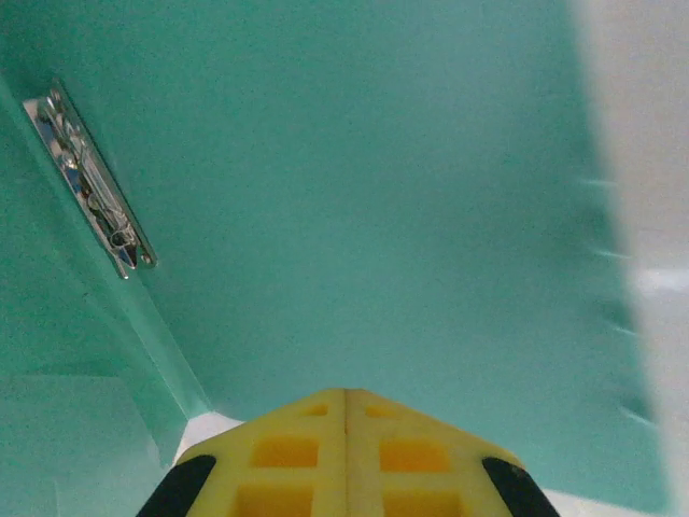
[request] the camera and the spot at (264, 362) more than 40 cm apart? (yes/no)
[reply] no
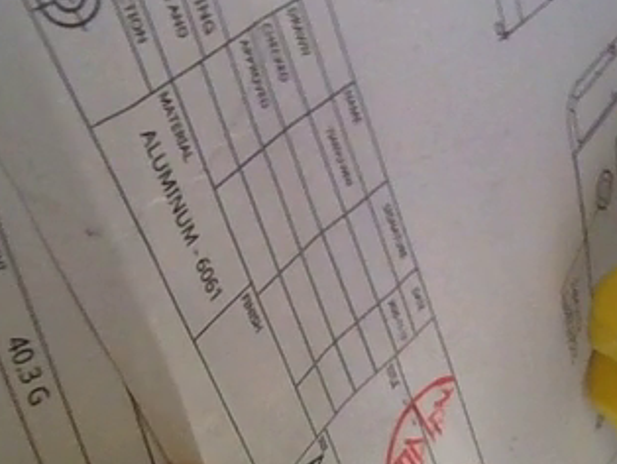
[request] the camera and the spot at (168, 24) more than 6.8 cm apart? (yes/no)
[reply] yes
